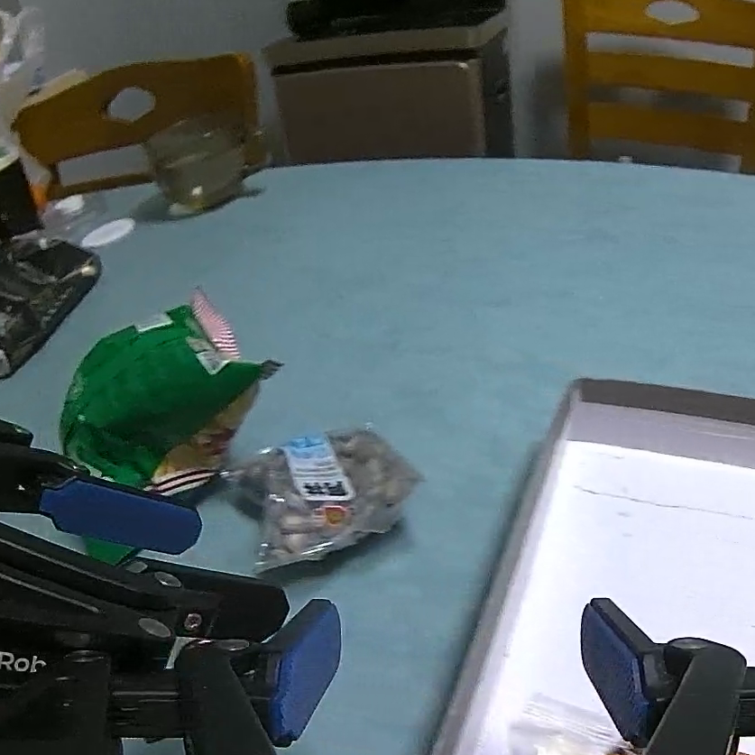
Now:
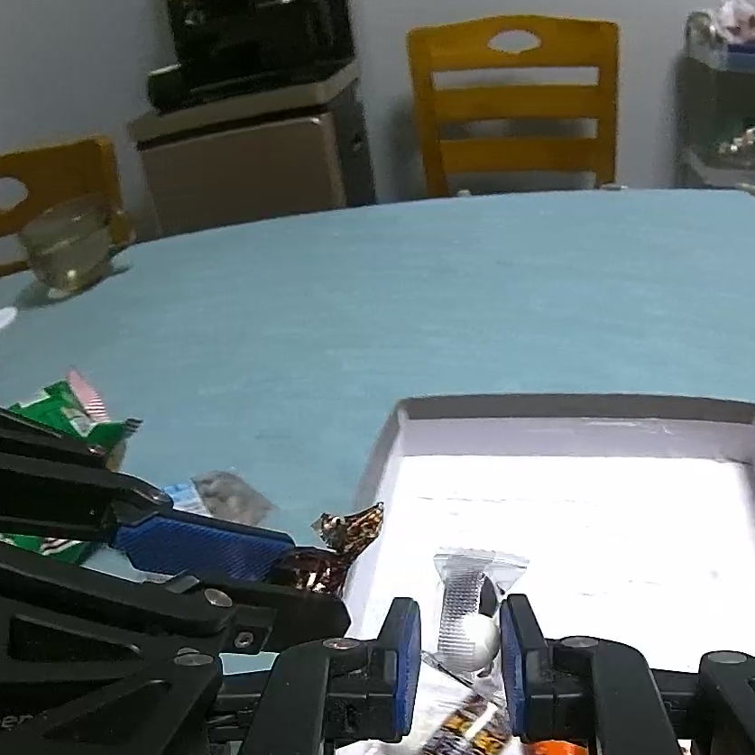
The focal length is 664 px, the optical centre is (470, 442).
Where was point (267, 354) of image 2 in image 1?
[413, 302]
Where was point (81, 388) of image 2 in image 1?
[208, 316]
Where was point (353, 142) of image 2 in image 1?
[497, 93]
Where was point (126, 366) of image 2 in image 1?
[253, 295]
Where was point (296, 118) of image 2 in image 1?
[442, 61]
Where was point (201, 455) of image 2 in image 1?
[337, 408]
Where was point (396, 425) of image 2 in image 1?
[568, 405]
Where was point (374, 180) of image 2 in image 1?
[514, 135]
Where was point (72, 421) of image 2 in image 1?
[199, 355]
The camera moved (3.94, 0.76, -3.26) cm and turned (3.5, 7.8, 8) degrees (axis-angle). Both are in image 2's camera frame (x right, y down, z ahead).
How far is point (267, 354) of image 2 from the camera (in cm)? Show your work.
In image 1: (413, 302)
Lens distortion: too large to triangulate
Estimated depth ≈ 46.7 cm
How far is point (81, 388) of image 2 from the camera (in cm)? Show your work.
In image 1: (208, 316)
Lens distortion: too large to triangulate
Estimated depth ≈ 33.9 cm
